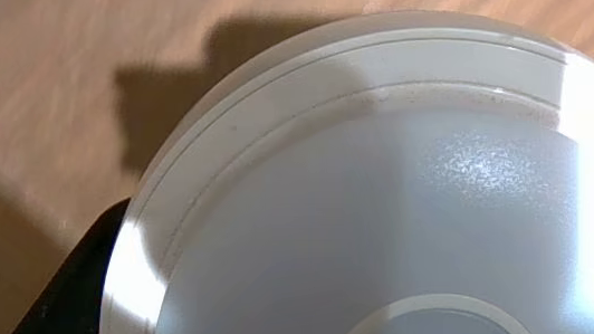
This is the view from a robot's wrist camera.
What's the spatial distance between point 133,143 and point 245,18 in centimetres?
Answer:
4 centimeters
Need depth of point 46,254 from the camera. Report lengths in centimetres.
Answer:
17 centimeters
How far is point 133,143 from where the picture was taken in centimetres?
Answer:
18 centimeters
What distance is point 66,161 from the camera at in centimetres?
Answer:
18 centimeters
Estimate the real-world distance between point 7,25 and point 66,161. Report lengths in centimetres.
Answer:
3 centimeters
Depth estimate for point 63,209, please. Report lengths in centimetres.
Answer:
18 centimeters
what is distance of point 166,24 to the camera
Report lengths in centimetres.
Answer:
17 centimeters
